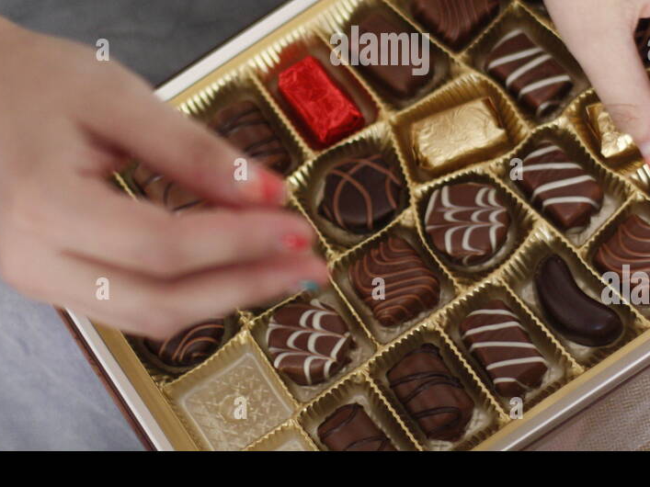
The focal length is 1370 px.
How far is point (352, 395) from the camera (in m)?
0.427
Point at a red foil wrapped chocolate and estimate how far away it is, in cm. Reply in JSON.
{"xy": [319, 102], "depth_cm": 43.6}
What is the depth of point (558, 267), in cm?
43.0
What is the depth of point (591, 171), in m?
0.441
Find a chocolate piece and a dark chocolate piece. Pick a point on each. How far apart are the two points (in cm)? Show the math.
Chocolate piece: at (431, 393), depth ≈ 41.7 cm
Dark chocolate piece: at (503, 349), depth ≈ 42.4 cm
Gap in the image plane ≈ 2.6 cm
Depth gap = 42.4 − 41.7 = 0.7 cm
Total distance = √(gap in the image plane² + depth gap²) = √(2.6² + 0.7²) = 2.7 cm
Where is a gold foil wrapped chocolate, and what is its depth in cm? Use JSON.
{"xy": [458, 135], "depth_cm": 43.7}
